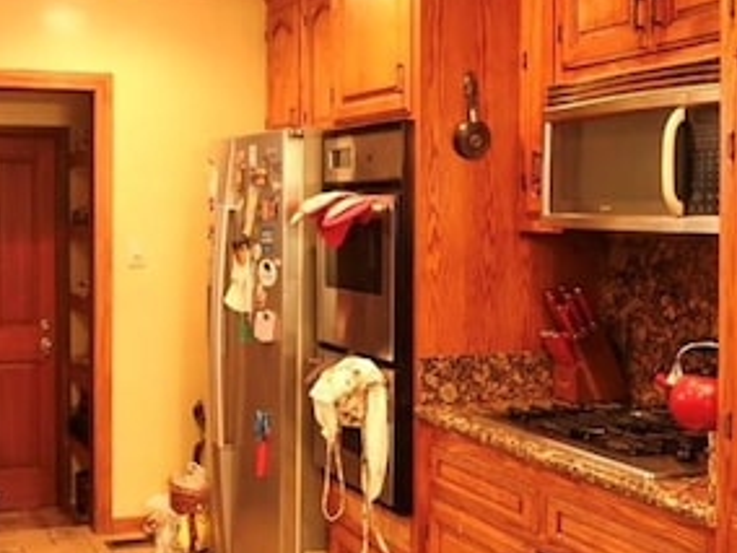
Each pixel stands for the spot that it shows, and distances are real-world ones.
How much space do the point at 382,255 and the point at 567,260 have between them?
55 cm

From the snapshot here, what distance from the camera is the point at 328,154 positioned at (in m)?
3.55

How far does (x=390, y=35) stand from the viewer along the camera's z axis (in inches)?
127

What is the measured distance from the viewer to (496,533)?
2845mm

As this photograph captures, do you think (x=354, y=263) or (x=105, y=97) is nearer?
(x=354, y=263)

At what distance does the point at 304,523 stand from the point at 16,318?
6.99 ft

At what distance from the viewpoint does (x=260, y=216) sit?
3.72m

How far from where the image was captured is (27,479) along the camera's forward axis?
517cm

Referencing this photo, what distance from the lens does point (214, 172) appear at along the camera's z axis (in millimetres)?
4101

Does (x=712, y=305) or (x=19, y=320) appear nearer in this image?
(x=712, y=305)

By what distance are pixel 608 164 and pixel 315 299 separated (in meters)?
1.18

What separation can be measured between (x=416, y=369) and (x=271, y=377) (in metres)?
0.74

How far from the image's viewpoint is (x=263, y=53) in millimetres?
4797

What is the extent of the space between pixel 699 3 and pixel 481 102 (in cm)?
74

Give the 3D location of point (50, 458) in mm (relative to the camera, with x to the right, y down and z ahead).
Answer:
(-1561, 898, 5219)

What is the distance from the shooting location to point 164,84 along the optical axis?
4628mm

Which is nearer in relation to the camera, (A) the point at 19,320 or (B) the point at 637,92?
(B) the point at 637,92

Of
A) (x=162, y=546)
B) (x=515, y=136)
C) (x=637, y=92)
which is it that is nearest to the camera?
(x=637, y=92)

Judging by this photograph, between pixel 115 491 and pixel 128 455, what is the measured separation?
6.7 inches

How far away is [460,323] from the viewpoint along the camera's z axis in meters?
3.18

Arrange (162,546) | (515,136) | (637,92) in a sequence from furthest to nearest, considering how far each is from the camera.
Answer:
(162,546) > (515,136) > (637,92)

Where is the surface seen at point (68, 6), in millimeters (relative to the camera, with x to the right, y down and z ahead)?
(-1265, -1144, 4431)

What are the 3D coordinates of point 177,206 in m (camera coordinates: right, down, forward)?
(-0.84, -0.31, 4.69)
